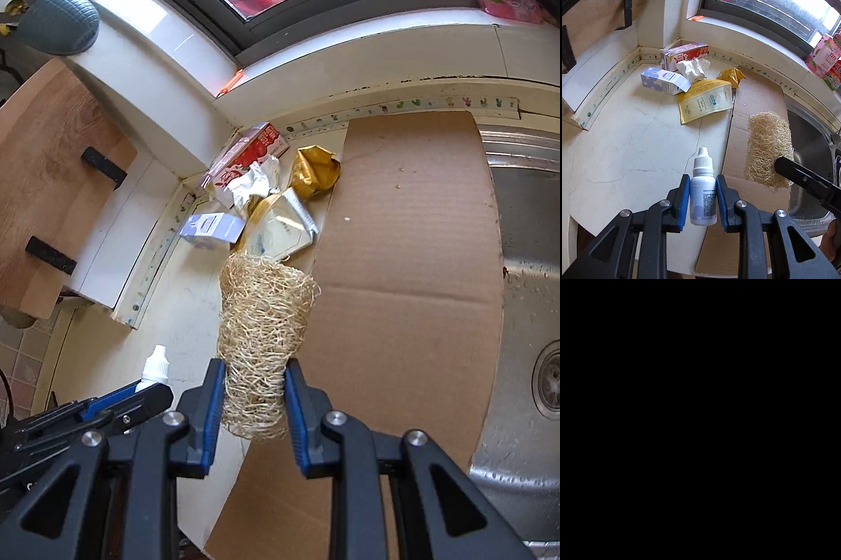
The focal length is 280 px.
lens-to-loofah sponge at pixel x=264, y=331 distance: 11.7 cm
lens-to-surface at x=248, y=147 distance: 35.0 cm
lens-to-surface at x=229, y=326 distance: 12.0 cm
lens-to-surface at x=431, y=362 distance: 15.3 cm
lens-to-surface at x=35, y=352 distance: 58.3 cm
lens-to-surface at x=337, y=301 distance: 21.5 cm
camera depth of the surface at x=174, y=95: 33.2 cm
